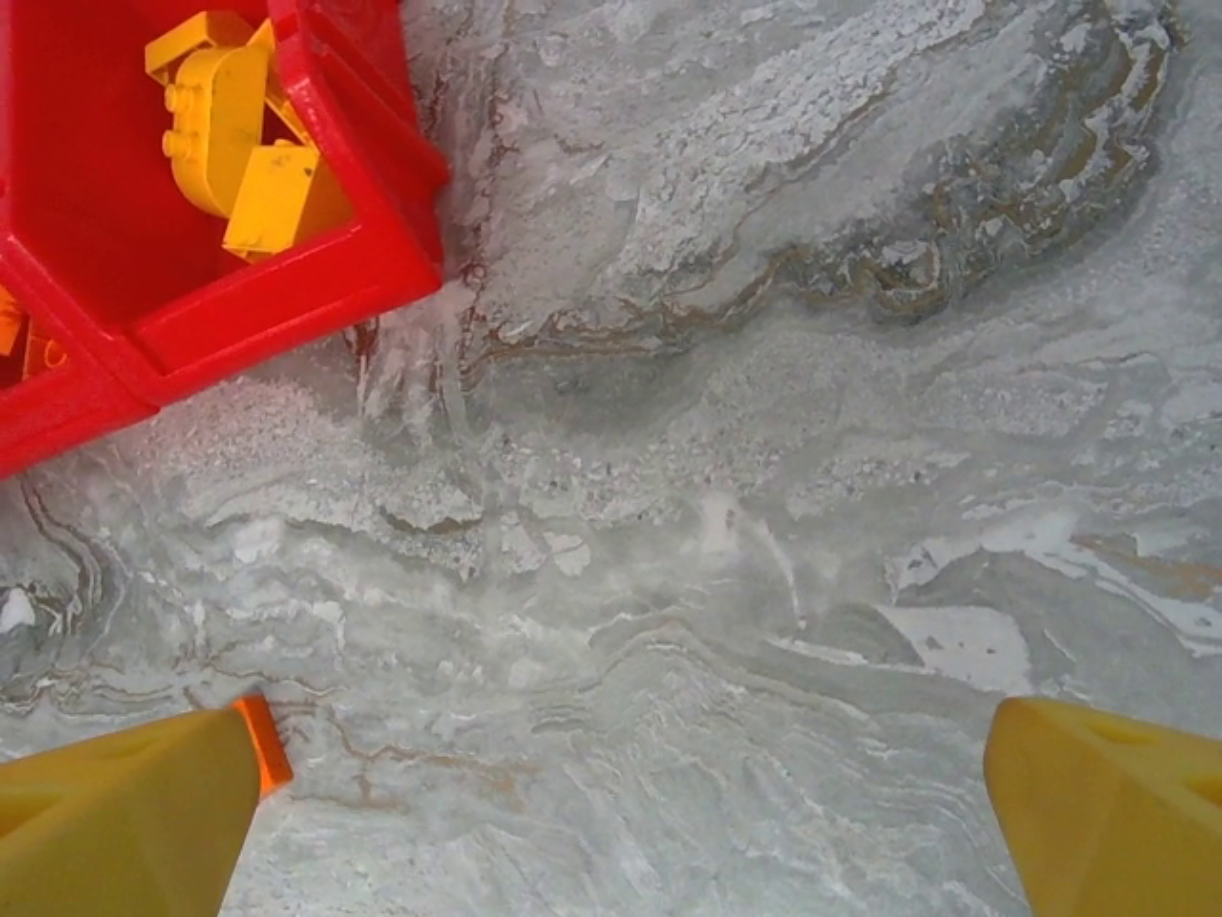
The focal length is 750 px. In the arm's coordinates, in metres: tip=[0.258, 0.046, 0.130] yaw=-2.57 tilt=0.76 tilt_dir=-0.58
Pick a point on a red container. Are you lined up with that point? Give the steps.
Red container: at (125, 272)
Where the gripper would land if lowered straight down: (781, 686)
Offset right in the picture ≈ -0.204 m
Offset up in the picture ≈ 0.140 m
Picture right, in the arm's axes = (cos(yaw), sin(yaw)) = (cos(-2.57), sin(-2.57)) = (-0.841, -0.541)
Picture up, in the arm's axes = (-sin(yaw), cos(yaw)) = (0.541, -0.841)
Move = offset right · picture right + offset up · picture up = -0.204 · (-0.841, -0.541) + 0.140 · (0.541, -0.841) = (0.247, -0.007) m
New position = tip + move = (0.258, 0.046) + (0.247, -0.007) = (0.505, 0.039) m
Length of the move = √(0.247² + (-0.007)²) = 0.247 m
Lined up (within 0.02 m)? 0.247 ≥ 0.02, so no
